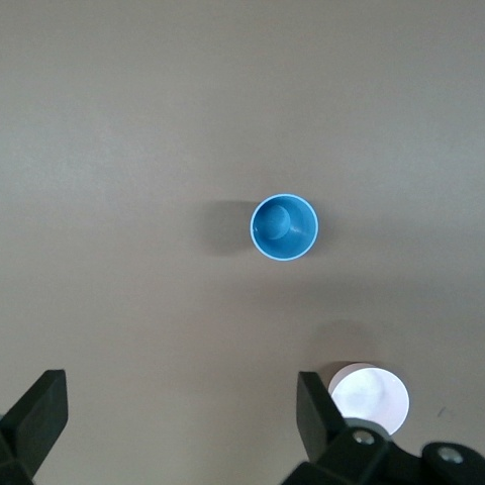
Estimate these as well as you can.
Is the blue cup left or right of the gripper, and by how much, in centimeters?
right by 13
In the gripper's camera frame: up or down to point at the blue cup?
up
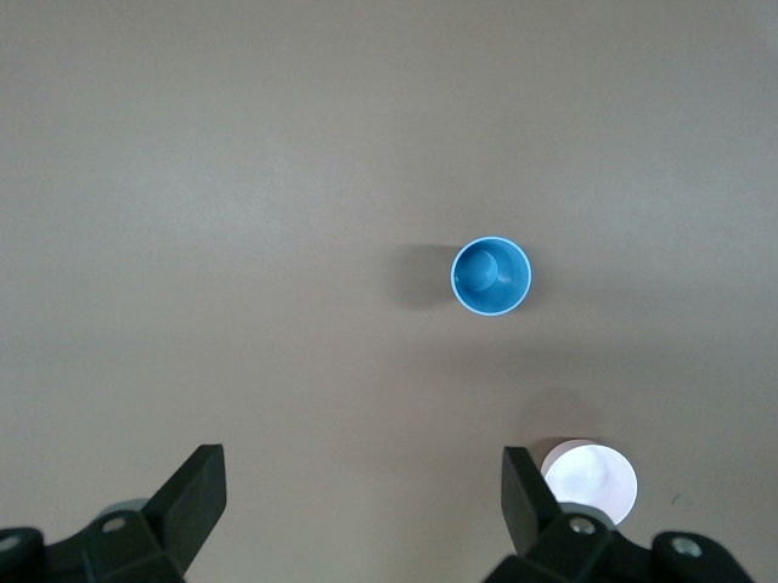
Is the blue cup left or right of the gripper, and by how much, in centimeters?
right by 13
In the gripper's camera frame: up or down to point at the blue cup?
up
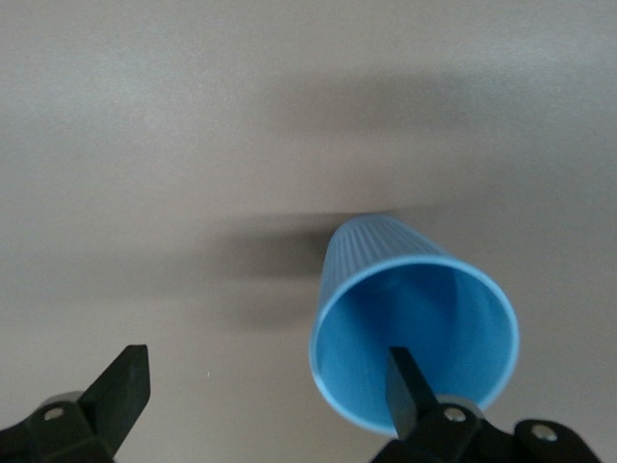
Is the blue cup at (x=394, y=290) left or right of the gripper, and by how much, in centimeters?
right by 8
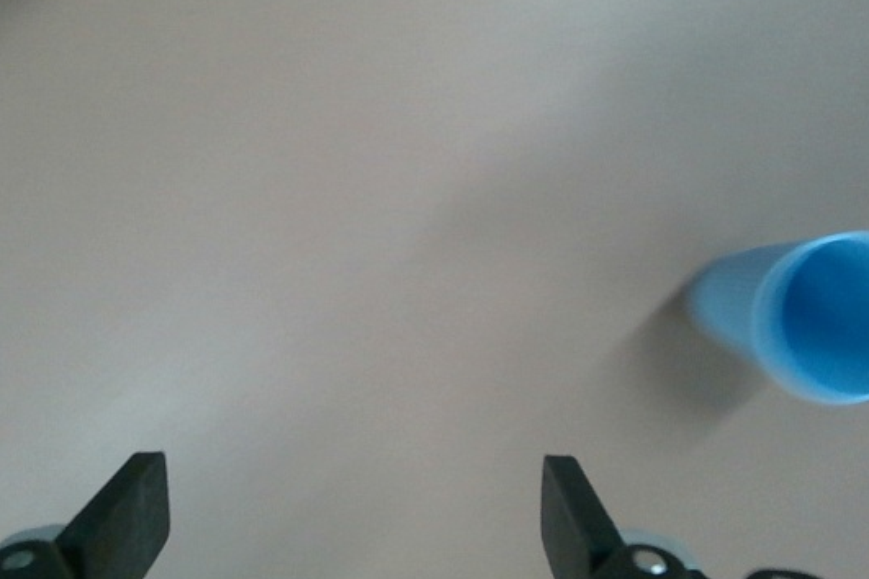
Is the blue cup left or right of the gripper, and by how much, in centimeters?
right by 26
